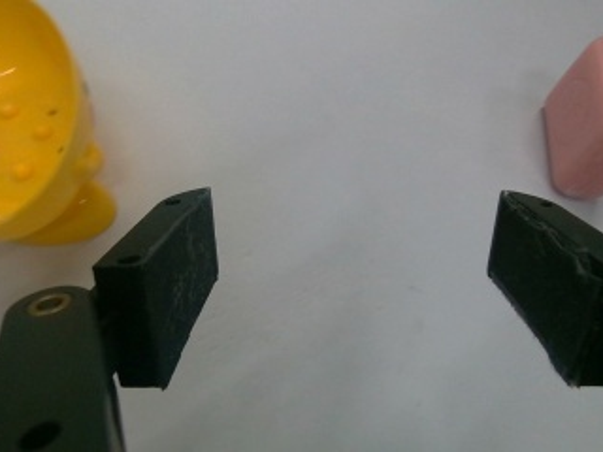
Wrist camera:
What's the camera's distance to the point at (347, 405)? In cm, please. 15.8 centimeters
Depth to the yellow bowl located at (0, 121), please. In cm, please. 18.4 centimeters
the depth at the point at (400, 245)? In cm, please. 19.5 centimeters
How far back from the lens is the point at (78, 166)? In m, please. 0.149 meters
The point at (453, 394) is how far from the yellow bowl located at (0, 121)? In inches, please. 8.8 inches
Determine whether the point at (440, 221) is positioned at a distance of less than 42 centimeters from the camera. Yes
